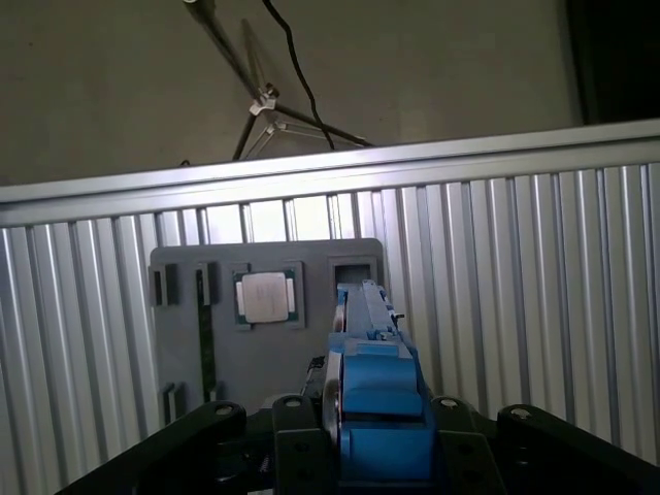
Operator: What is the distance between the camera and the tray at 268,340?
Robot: ~0.360m
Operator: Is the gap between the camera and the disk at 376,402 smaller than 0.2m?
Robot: yes
